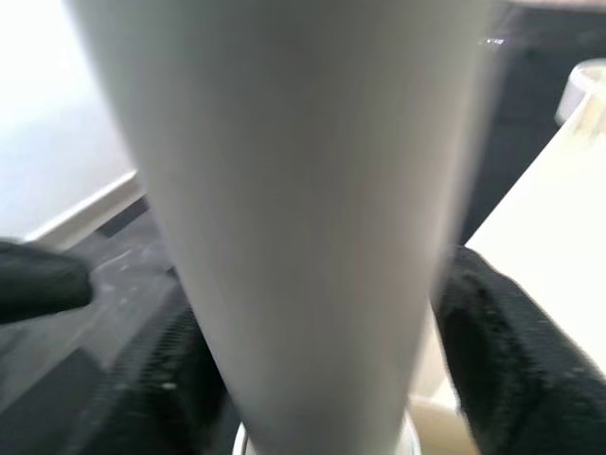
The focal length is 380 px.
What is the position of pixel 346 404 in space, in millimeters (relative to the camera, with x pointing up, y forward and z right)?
(-29, 62, 7)

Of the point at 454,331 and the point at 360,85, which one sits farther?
the point at 454,331

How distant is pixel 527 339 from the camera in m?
0.062

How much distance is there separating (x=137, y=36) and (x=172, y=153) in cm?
1.4

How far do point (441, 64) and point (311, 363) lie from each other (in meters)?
0.043

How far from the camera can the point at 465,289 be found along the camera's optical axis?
70 mm

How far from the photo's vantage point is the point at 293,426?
6.6 centimetres

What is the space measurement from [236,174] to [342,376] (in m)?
0.034

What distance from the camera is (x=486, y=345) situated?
0.066m

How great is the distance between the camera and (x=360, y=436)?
0.232 feet

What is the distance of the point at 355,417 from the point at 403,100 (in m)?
0.052

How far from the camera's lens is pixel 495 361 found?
0.066m

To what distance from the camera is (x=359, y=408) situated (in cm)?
6.4

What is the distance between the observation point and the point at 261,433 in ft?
0.237

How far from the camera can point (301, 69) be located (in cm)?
4.1

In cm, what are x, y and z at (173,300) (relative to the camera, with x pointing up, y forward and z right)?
(-1.4, 7.1, -2.4)

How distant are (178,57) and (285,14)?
13 mm

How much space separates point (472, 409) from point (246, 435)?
46mm

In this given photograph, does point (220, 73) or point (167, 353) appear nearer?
point (220, 73)

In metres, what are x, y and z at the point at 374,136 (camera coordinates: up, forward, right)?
(0.010, 0.044, 0.008)
